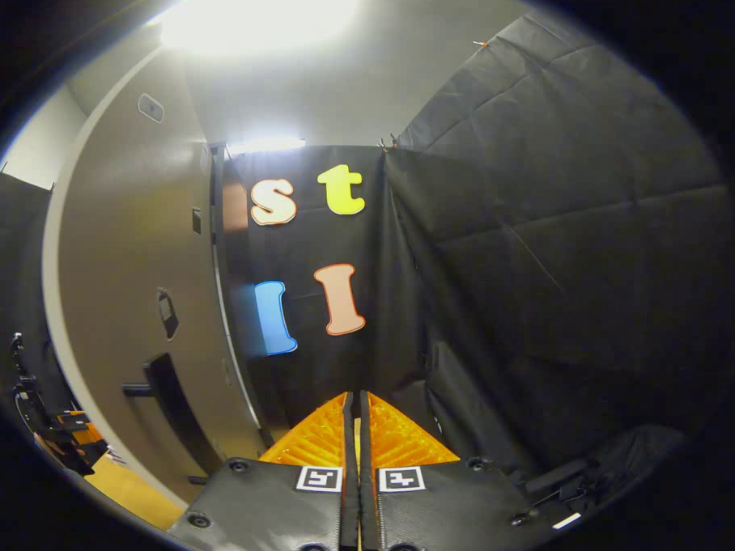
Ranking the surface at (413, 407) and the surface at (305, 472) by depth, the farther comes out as the surface at (413, 407).
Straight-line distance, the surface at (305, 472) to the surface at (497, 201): 399 mm.
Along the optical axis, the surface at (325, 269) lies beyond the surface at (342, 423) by 497 mm.
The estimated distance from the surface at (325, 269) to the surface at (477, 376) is 434 mm.
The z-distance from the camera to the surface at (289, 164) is 601 mm.
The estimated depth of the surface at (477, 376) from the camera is 456 mm.
